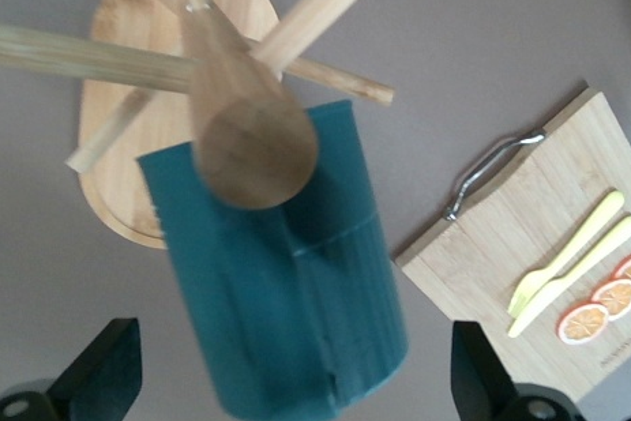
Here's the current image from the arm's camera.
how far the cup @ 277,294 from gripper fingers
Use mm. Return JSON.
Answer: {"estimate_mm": 33}
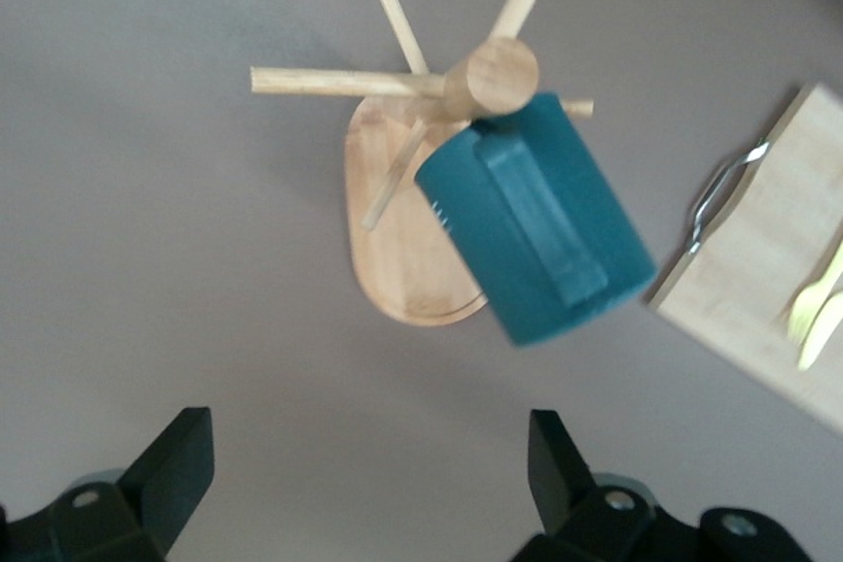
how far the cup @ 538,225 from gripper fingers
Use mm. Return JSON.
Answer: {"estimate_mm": 100}
